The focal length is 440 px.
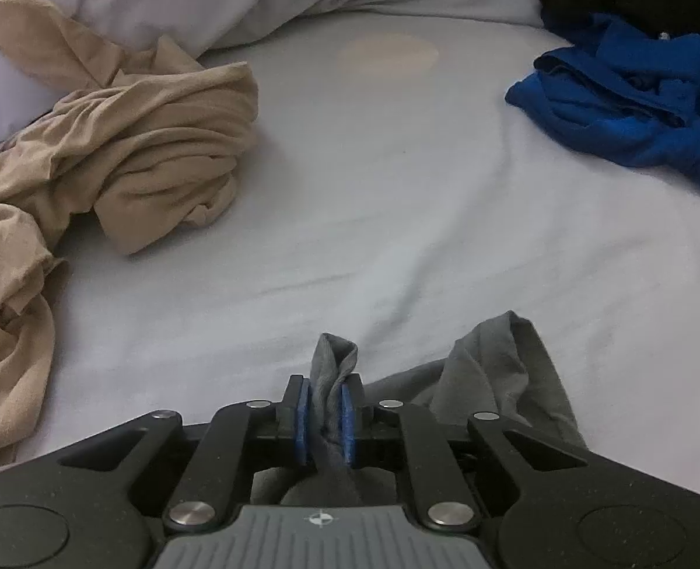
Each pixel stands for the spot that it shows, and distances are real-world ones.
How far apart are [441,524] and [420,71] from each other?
1.221 ft

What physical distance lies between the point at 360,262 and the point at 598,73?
0.304 m

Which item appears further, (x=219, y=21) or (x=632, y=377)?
(x=219, y=21)

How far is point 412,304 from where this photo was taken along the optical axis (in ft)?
0.705

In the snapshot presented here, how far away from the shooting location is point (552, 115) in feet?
0.913

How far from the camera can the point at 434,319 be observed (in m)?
0.210

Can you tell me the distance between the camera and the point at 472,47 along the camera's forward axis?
1.253ft

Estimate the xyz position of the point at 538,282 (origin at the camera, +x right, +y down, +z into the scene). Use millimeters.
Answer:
(101, -1, 219)

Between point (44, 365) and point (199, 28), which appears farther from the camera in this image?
point (199, 28)

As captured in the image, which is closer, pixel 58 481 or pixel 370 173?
pixel 58 481

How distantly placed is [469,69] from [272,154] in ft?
0.674

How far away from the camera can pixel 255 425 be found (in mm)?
95

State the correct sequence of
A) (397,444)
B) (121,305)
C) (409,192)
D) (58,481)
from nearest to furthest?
(58,481), (397,444), (121,305), (409,192)

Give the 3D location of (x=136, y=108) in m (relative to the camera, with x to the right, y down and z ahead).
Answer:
(-0.119, -0.100, 0.211)

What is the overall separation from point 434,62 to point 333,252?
0.244m

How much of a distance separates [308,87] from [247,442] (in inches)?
12.84

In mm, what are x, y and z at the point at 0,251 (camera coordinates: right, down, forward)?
(-191, -18, 182)

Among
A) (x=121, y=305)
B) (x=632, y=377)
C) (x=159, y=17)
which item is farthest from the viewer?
(x=159, y=17)

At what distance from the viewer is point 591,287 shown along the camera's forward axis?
0.215 metres

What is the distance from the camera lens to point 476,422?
0.092 meters

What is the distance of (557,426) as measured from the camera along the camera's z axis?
0.146 m

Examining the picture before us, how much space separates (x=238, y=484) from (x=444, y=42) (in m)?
0.442

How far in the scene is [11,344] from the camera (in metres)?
0.190
